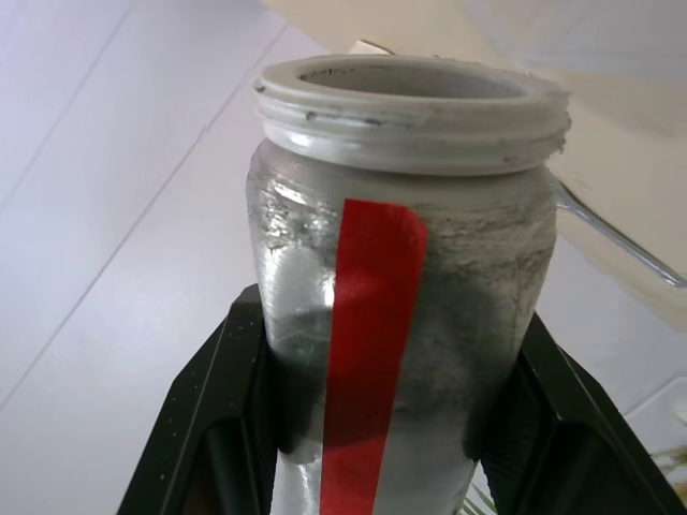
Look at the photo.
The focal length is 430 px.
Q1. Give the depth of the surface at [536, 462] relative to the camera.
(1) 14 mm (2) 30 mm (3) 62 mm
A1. 3

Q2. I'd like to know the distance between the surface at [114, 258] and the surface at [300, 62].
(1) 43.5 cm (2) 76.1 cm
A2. 2

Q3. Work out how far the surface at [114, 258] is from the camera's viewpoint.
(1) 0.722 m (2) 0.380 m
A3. 1

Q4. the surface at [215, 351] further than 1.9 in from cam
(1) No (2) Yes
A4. 2

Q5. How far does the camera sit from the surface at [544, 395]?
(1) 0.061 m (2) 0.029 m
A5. 1

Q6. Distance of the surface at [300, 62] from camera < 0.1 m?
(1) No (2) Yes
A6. 2

